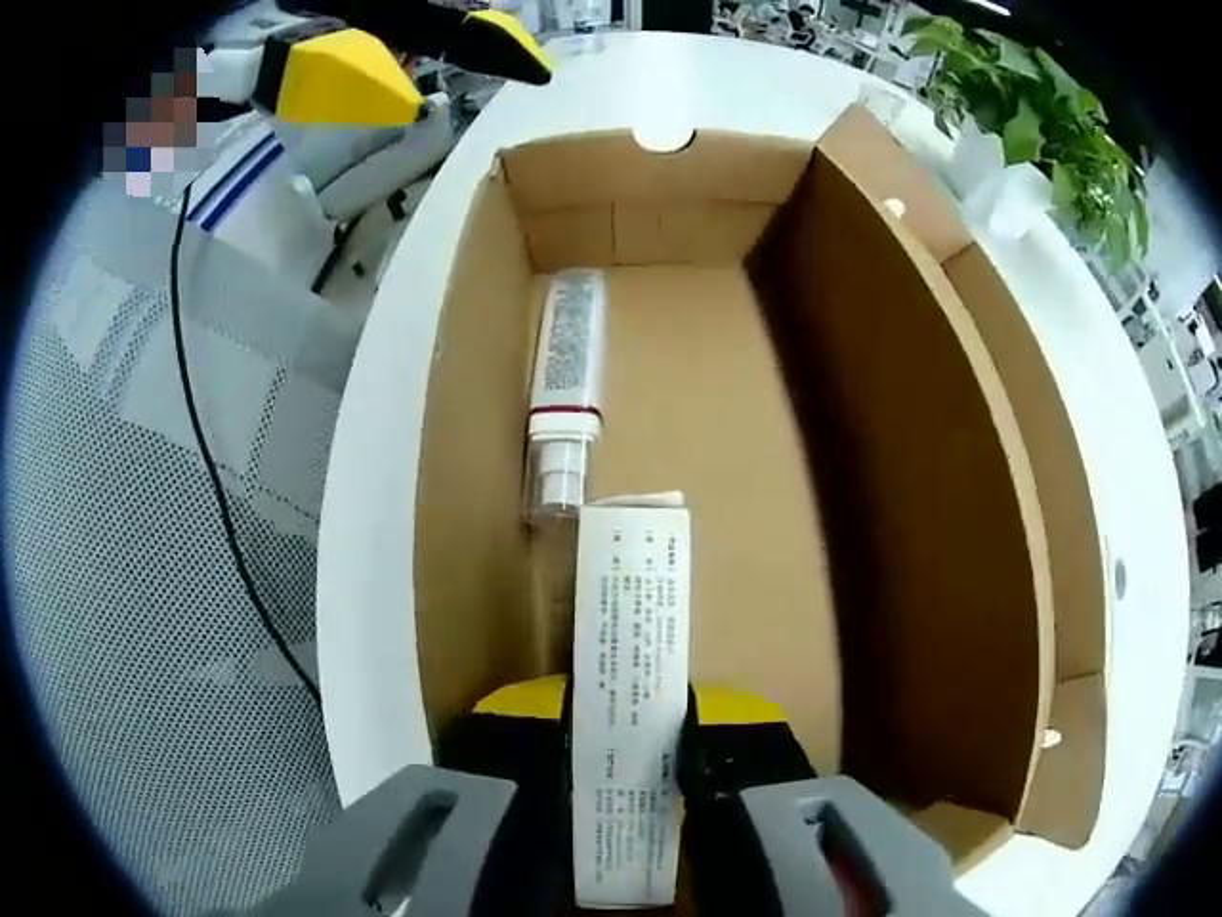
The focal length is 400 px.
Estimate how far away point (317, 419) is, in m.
0.201
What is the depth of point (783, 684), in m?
0.142
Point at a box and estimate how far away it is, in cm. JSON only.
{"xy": [829, 371], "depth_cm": 16.7}
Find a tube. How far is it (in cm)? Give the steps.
Location: (566, 386)
Opposite edges: (531, 395), (599, 399)
Span in the image = sqrt((599 - 531)**2 + (399 - 395)**2) = 68 px
Actual span ~ 2.7 cm
Depth = focal length * actual span / span in the image = 400 * 2.7 / 68 = 15.9 cm
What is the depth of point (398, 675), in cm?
14.8
